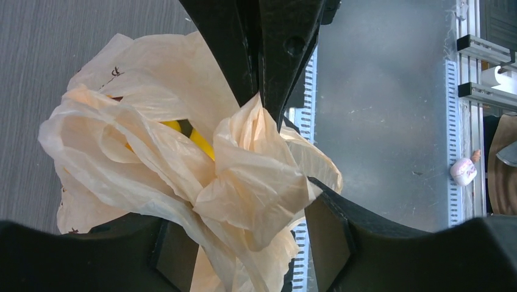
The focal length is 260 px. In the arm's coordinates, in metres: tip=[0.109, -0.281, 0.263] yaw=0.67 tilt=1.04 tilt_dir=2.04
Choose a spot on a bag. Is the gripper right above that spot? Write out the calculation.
Bag: pixel (133, 167)
Going straight down, the gripper lands at: (252, 179)
Offset right in the picture ≈ -0.059 m
Offset up in the picture ≈ 0.005 m
Picture right, in the arm's axes = (cos(yaw), sin(yaw)) = (cos(0.67), sin(0.67)) = (0.784, 0.621)
Picture up, in the arm's axes = (-sin(yaw), cos(yaw)) = (-0.621, 0.784)
Move = offset right × picture right + offset up × picture up = -0.059 × (0.784, 0.621) + 0.005 × (-0.621, 0.784) = (-0.049, -0.033) m
New position = tip + move = (0.109, -0.281) + (-0.049, -0.033) = (0.060, -0.314) m
Length of the move = √((-0.049)² + (-0.033)²) = 0.059 m
Lined up (within 0.02 m)? 0.059 ≥ 0.02, so no
